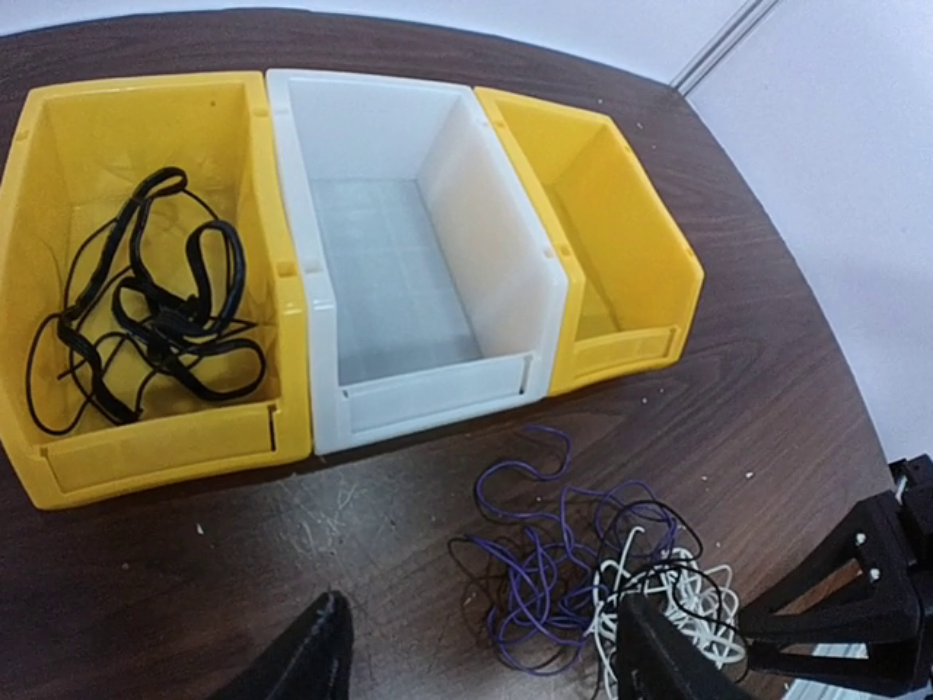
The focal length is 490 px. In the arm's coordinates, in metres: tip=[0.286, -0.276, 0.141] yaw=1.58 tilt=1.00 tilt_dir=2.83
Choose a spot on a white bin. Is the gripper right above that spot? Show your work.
White bin: pixel (510, 248)
Going straight down, the gripper lands at: (357, 609)
Error right in the image ~ 0.045 m
Error up in the image ~ 0.168 m
Image right, in the arm's axes = (cos(yaw), sin(yaw)) = (cos(1.58), sin(1.58)) = (-0.009, 1.000)
Image up, in the arm's axes = (-sin(yaw), cos(yaw)) = (-1.000, -0.009)
Move = error right * image right + error up * image up = 0.045 * (-0.009, 1.000) + 0.168 * (-1.000, -0.009) = (-0.168, 0.043) m
Goal = tip + move = (0.286, -0.276) + (-0.168, 0.043) = (0.118, -0.233) m
Distance to move = sqrt((-0.168)**2 + 0.043**2) = 0.173 m
Lined up (within 0.02 m)? 0.173 >= 0.02, so no
